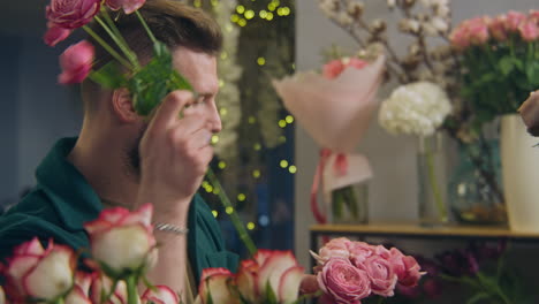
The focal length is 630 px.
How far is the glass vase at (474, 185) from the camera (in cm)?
156.4
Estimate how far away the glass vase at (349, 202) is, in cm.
162.8
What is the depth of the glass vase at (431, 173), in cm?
159.7
